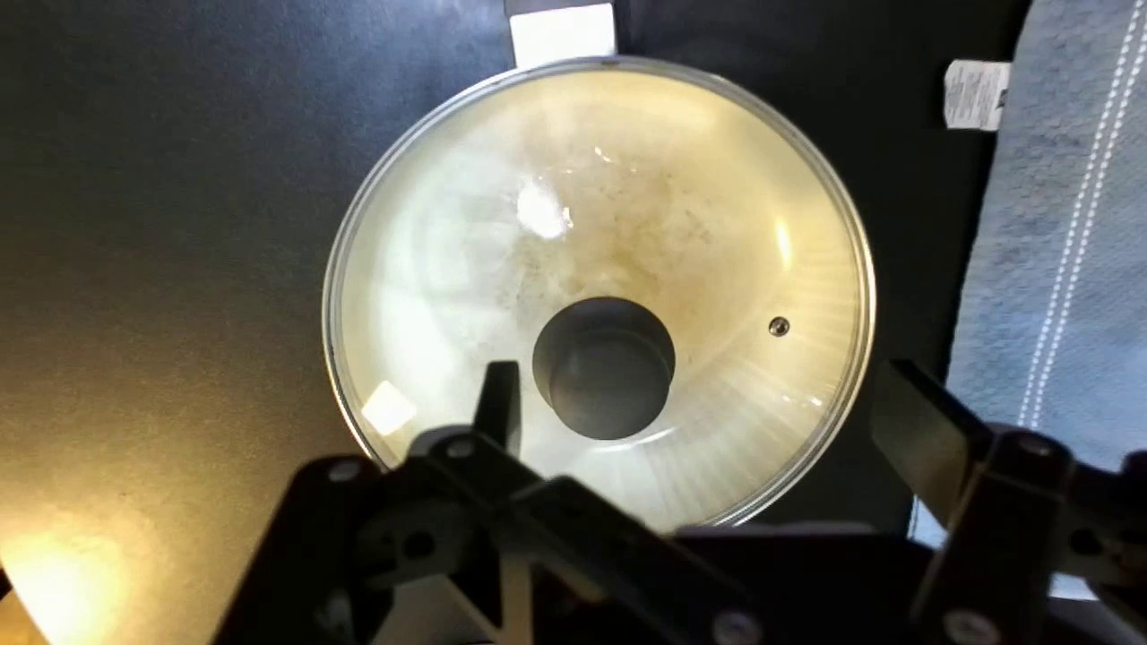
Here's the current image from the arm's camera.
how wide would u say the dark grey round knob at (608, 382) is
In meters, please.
About 0.060 meters.
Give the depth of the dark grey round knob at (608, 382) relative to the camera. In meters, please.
About 0.272 meters.
